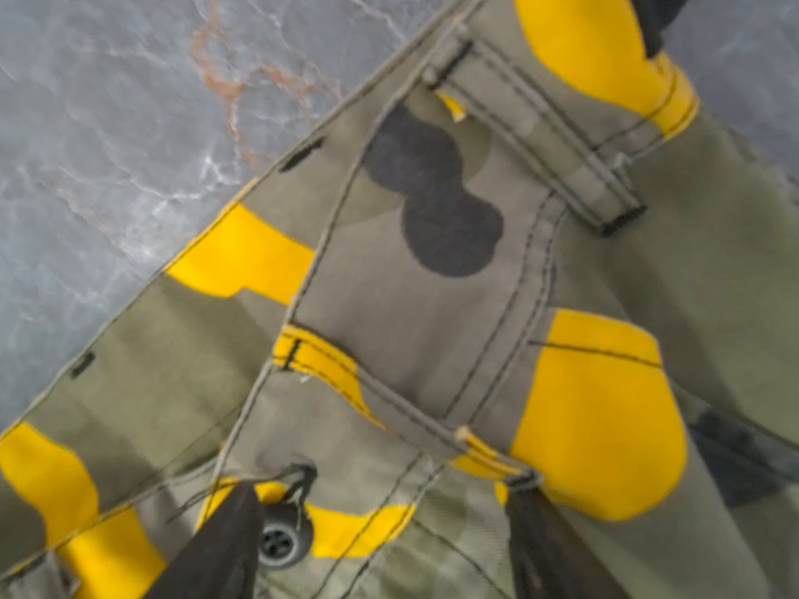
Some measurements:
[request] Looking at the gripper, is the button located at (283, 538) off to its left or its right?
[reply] Pretty sure it's left.
